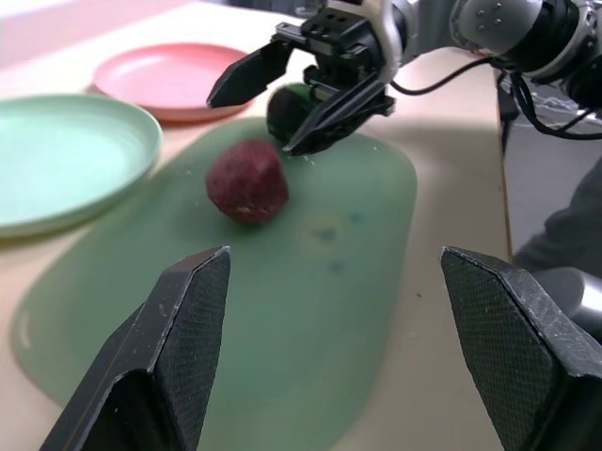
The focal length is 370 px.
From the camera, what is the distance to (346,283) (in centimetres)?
23.7

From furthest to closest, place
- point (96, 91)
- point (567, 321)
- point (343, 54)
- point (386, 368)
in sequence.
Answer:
point (96, 91), point (343, 54), point (386, 368), point (567, 321)

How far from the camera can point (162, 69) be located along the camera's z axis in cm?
46.7

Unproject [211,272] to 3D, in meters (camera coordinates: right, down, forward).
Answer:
(-0.021, 0.011, 0.087)

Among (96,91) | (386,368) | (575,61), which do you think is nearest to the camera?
(386,368)

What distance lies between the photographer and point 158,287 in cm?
7.4

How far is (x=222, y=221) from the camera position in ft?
0.89

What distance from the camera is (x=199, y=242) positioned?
0.25 m

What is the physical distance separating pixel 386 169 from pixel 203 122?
193 millimetres

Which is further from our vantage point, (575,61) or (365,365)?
(575,61)

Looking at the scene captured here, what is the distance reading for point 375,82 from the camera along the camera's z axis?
24.1 cm

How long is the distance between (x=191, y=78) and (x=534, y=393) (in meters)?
0.48

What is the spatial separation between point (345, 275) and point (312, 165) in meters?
0.12

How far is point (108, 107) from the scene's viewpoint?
1.172 feet

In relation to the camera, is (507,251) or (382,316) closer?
(382,316)

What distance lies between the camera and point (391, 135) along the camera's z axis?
1.266 ft

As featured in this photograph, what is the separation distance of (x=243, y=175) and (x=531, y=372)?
0.20 m

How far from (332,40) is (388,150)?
5.67 inches

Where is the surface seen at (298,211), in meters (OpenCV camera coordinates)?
(-0.002, -0.012, 0.283)

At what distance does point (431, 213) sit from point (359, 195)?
2.29 inches

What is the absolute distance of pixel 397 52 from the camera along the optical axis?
0.24 meters

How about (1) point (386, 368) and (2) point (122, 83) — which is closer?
(1) point (386, 368)

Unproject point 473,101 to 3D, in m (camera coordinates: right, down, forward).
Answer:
(0.218, -0.160, 0.467)
